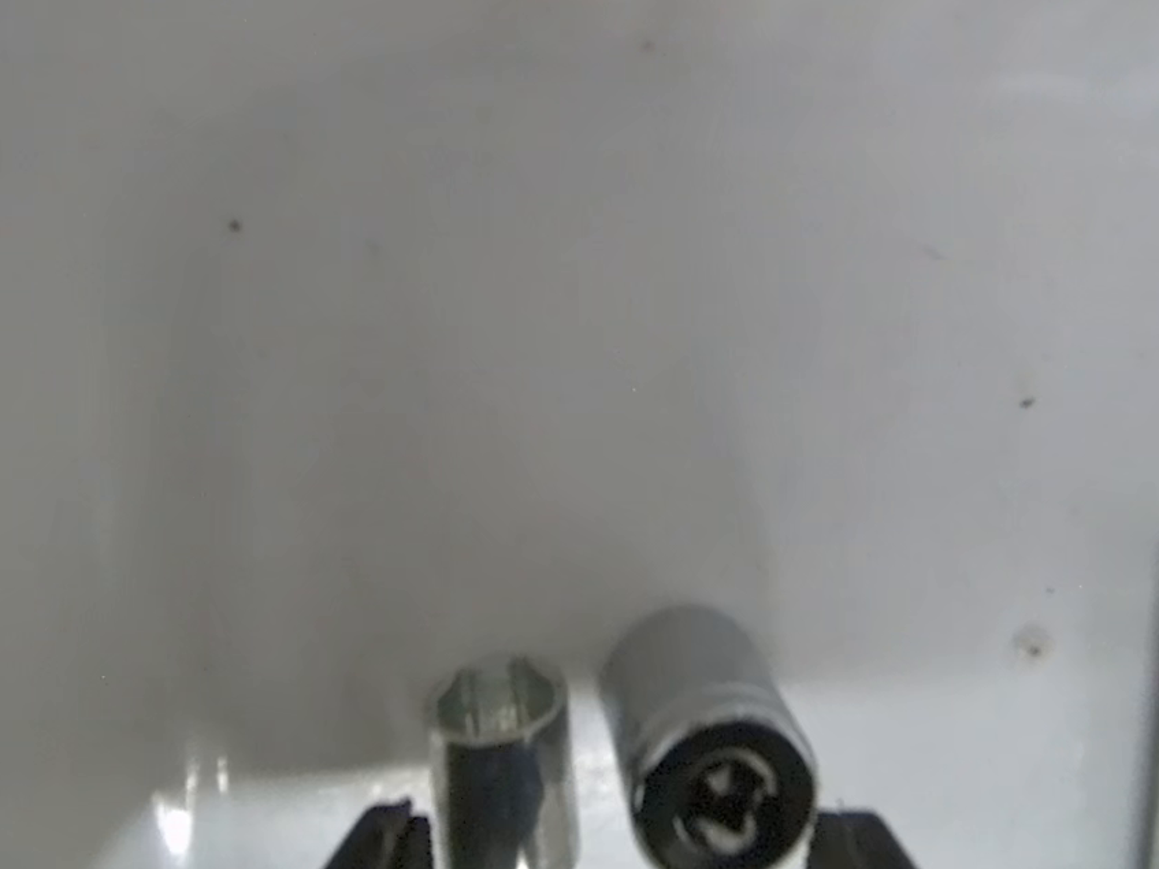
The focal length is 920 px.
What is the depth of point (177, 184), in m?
0.090
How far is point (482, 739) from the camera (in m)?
0.094
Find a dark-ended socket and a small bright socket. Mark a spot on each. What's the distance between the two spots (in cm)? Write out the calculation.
Dark-ended socket: pixel (719, 782), depth ~ 9.2 cm
Small bright socket: pixel (509, 782), depth ~ 9.4 cm
Offset in the image plane ~ 2.1 cm
Depth offset = 9.4 - 9.2 = 0.2 cm
Total distance = sqrt(offset in the image plane**2 + depth offset**2) = sqrt(2.1**2 + 0.2**2) = 2.1 cm
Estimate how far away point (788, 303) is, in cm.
10.2
